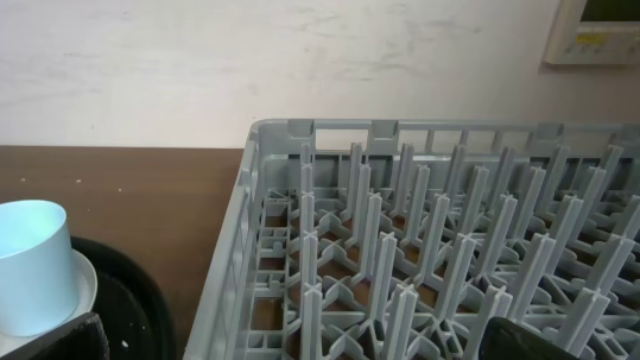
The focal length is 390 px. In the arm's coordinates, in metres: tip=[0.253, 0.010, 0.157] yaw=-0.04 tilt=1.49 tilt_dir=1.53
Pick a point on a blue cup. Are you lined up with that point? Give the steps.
Blue cup: pixel (20, 266)
Where the gripper would land if lowered straight down: below the picture
Gap right in the picture ≈ -0.178 m
Gap up in the picture ≈ 0.130 m
Picture right, in the arm's axes = (cos(yaw), sin(yaw)) = (cos(-0.04), sin(-0.04)) = (0.999, -0.040)
Picture up, in the arm's axes = (-sin(yaw), cos(yaw)) = (0.040, 0.999)
Move = gap right × picture right + gap up × picture up = -0.178 × (0.999, -0.040) + 0.130 × (0.040, 0.999) = (-0.173, 0.137) m
Goal = tip + move = (0.253, 0.010) + (-0.173, 0.137) = (0.080, 0.147) m
Length of the move = √((-0.173)² + 0.137²) = 0.221 m
Lined up (within 0.02 m)? 0.221 ≥ 0.02, so no
